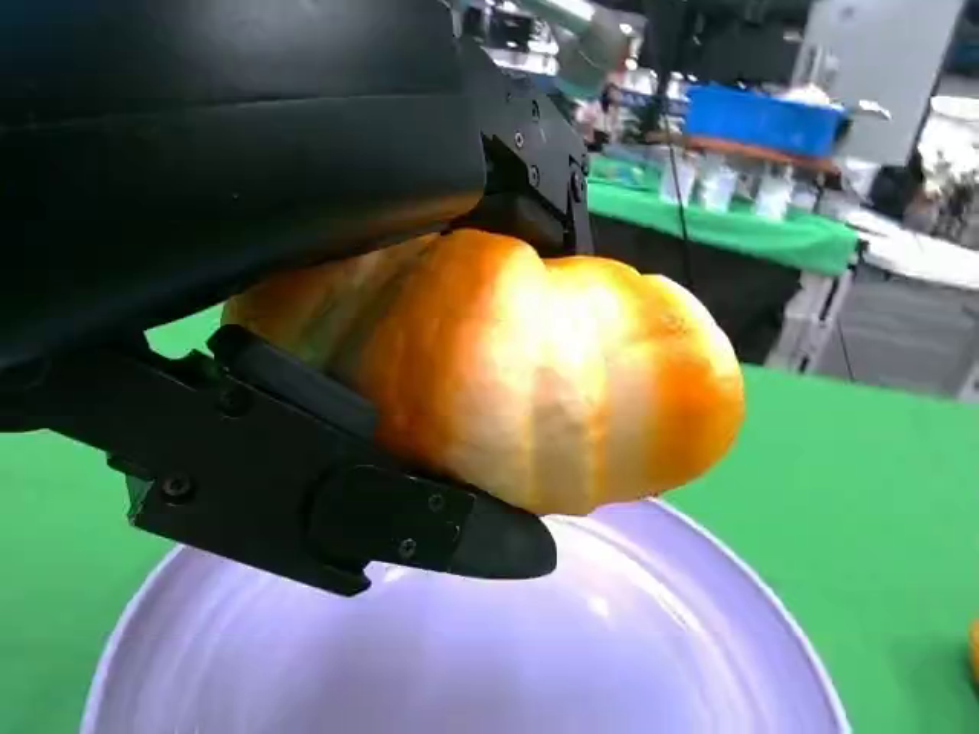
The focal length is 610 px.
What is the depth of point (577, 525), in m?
0.24
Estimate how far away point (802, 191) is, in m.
0.99
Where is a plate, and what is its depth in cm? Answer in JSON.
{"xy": [650, 633], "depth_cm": 19.6}
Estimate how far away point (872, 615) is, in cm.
22.8
